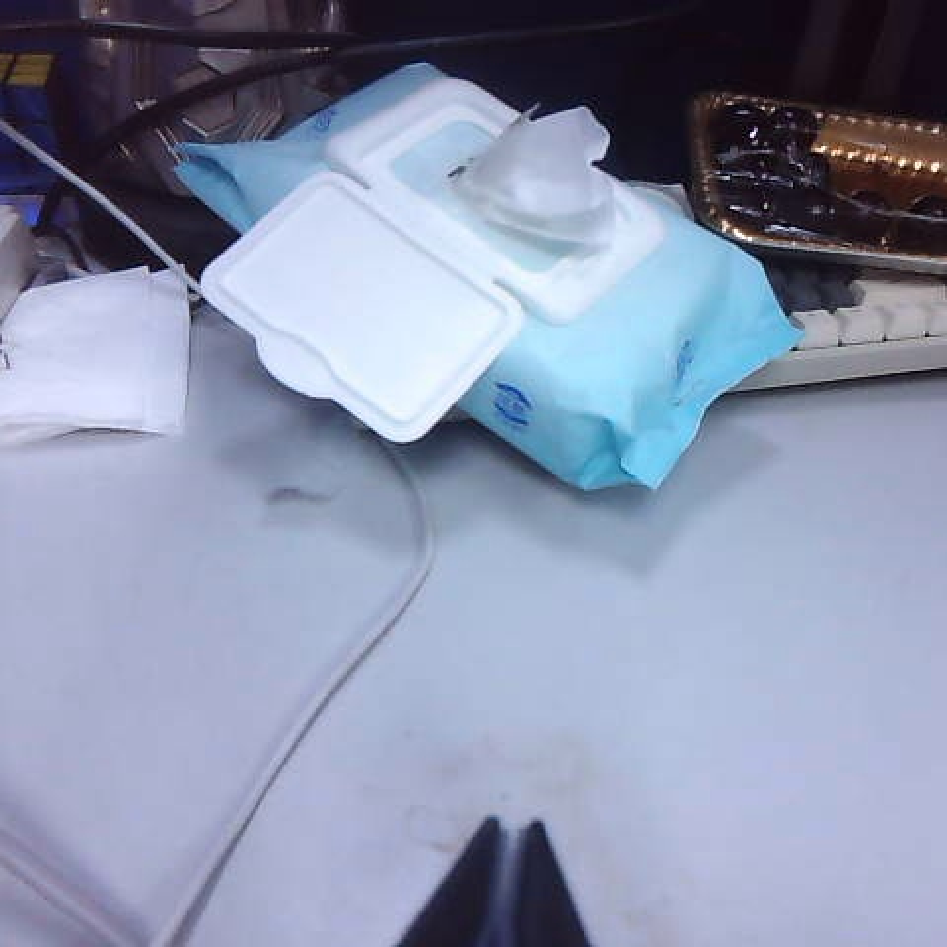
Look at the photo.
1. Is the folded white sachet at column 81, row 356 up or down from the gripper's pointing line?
Down
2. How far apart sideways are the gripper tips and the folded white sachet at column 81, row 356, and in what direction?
Left: 0.202 m
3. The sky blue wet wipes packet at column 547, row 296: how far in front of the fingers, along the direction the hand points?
0.239 m
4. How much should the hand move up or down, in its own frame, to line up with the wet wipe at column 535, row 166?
Up: 0.016 m
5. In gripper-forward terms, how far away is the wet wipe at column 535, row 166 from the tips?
0.294 m
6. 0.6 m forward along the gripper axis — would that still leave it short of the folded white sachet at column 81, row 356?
No
